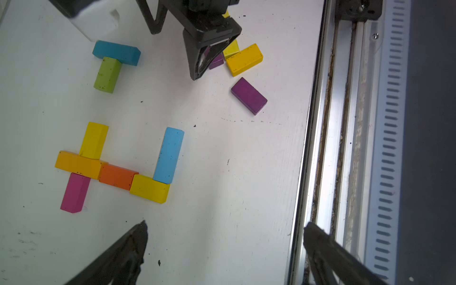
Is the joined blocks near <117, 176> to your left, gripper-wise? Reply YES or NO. YES
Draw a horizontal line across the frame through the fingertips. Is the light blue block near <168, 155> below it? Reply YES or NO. NO.
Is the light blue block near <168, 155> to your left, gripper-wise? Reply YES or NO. YES
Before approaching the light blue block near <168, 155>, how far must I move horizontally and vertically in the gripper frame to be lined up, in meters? Shift 0.095 m to the left and 0.055 m down.
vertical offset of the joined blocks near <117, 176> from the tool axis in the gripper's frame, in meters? The TCP, moving up or down in the gripper's frame to center on the joined blocks near <117, 176>, needs to go 0.087 m down.
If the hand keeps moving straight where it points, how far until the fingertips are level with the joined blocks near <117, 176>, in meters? That'd be 0.156 m.
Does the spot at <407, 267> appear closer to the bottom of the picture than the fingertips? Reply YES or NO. YES.
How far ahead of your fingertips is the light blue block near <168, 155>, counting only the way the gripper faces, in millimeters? About 167 mm along the axis.
